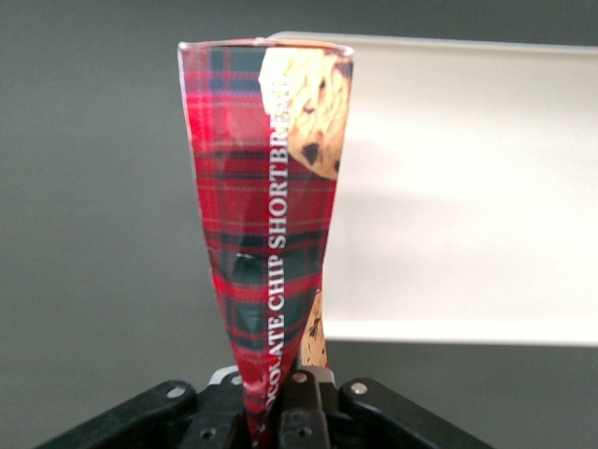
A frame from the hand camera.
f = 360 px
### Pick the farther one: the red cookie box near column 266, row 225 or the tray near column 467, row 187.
The tray

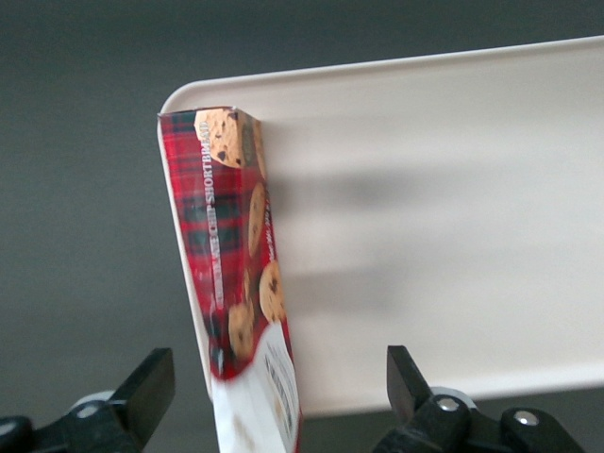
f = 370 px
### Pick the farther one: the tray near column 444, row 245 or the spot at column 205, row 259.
The tray near column 444, row 245

